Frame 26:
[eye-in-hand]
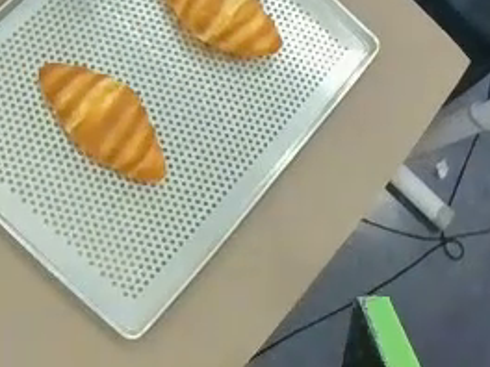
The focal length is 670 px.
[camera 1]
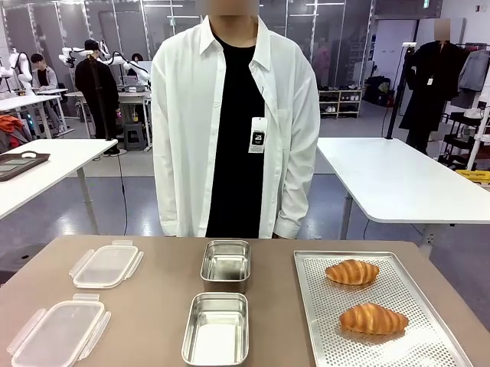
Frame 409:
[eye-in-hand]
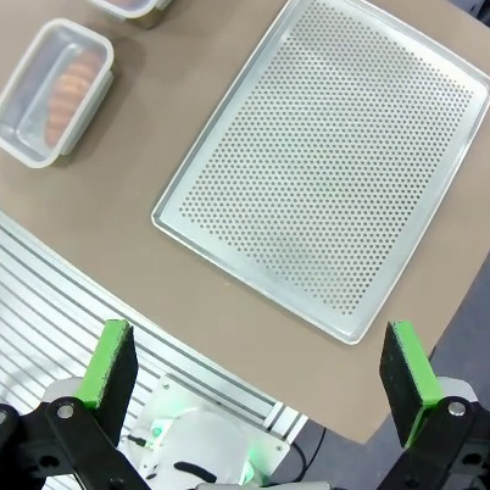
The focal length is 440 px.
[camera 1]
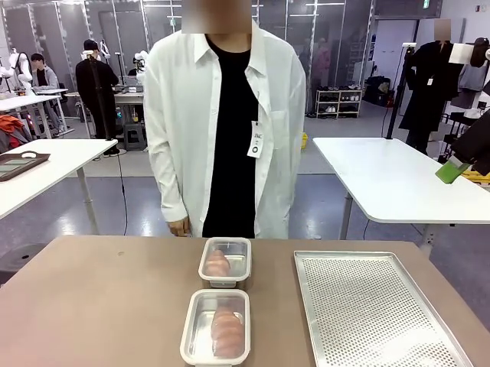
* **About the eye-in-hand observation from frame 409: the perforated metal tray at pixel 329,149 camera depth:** 55 centimetres
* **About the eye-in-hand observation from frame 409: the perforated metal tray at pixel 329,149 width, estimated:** 31 centimetres
